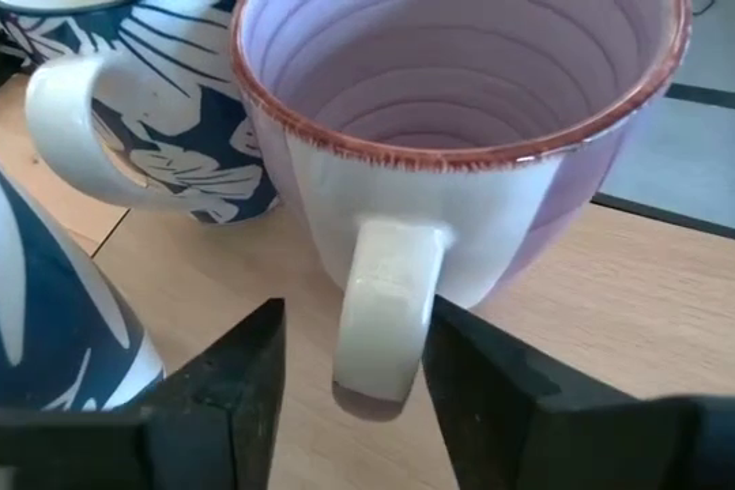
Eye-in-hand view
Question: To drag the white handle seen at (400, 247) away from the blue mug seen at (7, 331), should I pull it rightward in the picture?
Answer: yes

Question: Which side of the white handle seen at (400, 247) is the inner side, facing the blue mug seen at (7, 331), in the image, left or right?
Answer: left

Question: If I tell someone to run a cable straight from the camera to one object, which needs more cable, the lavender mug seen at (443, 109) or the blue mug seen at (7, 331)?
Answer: the lavender mug

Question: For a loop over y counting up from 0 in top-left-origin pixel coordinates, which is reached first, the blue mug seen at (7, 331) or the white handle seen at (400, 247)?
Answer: the white handle

